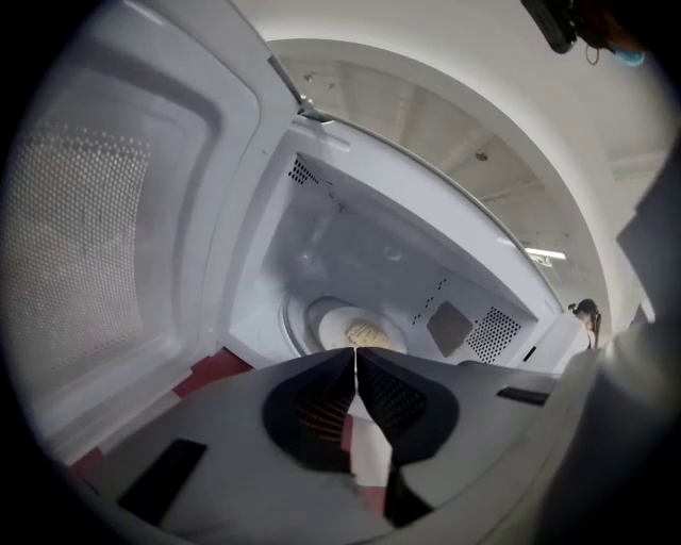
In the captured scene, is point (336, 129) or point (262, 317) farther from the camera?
point (262, 317)

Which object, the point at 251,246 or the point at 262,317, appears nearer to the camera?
the point at 251,246

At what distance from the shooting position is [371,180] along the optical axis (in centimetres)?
9.6

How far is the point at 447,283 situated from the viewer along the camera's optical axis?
315mm

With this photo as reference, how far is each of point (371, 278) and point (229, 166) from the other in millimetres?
339

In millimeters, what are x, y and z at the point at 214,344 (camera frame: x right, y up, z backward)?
(-138, -77, -128)

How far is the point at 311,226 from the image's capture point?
0.281 meters

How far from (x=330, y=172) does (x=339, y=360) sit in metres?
0.133

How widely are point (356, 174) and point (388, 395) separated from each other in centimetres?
13.4

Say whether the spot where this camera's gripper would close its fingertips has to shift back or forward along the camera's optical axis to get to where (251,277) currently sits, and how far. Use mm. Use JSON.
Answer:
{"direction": "forward", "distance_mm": 28}

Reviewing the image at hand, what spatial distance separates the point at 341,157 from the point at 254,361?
20.0cm

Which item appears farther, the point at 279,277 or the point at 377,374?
the point at 279,277

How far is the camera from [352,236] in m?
0.356

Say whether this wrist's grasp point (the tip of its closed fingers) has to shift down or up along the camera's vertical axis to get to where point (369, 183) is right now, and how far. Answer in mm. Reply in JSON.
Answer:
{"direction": "up", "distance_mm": 110}

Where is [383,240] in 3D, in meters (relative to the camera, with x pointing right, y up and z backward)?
(0.077, 0.067, -0.350)

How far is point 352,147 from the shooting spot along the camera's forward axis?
0.301 feet

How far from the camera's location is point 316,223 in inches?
11.60

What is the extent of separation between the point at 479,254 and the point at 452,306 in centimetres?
21.1

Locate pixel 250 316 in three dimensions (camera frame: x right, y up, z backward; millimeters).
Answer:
(-113, -54, -164)

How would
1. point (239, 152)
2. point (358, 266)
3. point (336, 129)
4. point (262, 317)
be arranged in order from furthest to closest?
point (358, 266) > point (262, 317) > point (336, 129) > point (239, 152)

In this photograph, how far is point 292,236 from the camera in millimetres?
232

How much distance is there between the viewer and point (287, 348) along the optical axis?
0.162m

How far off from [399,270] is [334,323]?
20.4 cm

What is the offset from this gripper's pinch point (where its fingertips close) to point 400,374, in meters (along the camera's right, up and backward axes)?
(0.016, 0.004, 0.044)

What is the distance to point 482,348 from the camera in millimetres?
163

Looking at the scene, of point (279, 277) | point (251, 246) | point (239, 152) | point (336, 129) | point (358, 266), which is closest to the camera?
point (239, 152)

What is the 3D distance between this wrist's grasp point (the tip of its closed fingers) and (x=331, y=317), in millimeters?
136
